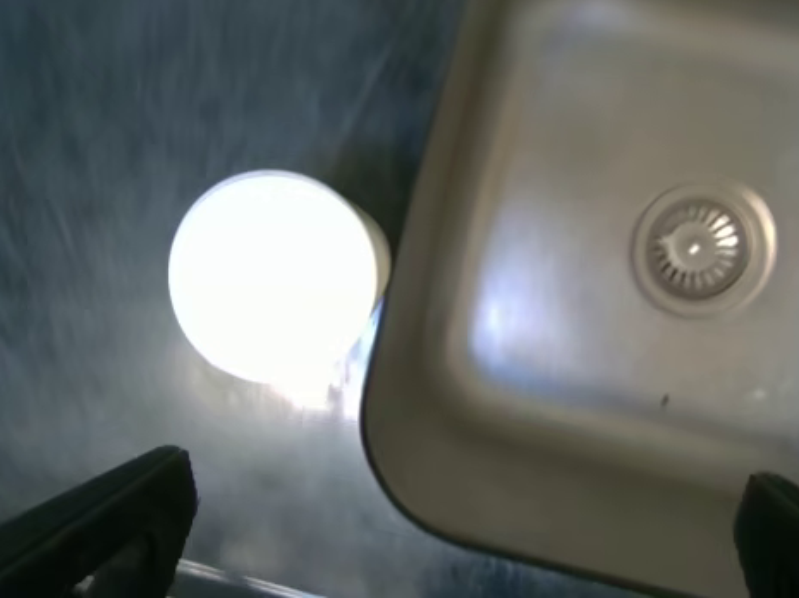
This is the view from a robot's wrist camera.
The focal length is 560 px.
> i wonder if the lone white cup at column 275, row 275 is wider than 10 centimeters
No
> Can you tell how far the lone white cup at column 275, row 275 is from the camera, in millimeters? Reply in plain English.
Along the camera's viewing axis, the lone white cup at column 275, row 275 is 203 millimeters out.
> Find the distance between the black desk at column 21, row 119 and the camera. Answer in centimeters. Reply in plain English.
In camera coordinates, the black desk at column 21, row 119 has a depth of 29 centimeters.
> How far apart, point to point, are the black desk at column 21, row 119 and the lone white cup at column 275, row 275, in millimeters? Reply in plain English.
The vector from the black desk at column 21, row 119 to the lone white cup at column 275, row 275 has a length of 197 millimeters.
